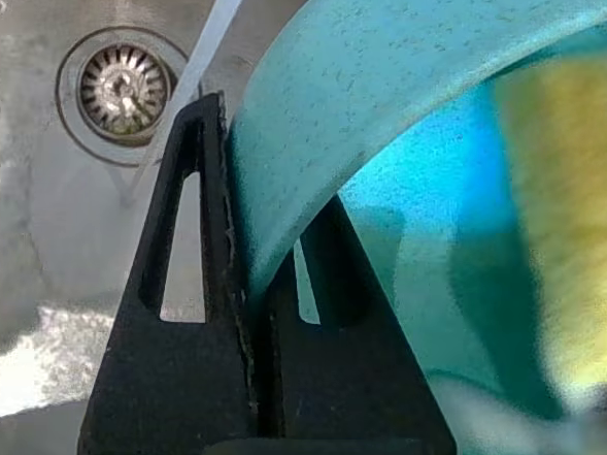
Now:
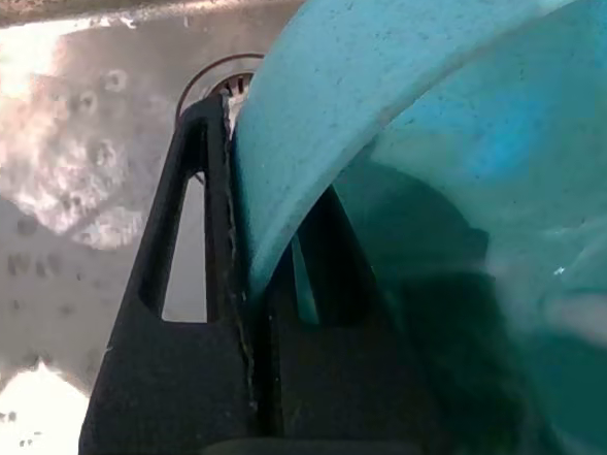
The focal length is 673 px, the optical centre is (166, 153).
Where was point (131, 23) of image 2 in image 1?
out of view
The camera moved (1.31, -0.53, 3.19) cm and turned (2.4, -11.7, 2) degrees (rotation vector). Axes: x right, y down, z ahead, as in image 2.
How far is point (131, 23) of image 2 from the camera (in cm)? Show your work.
Same point in image 1: out of view, so can't triangulate
Depth by eye ≈ 48.1 cm
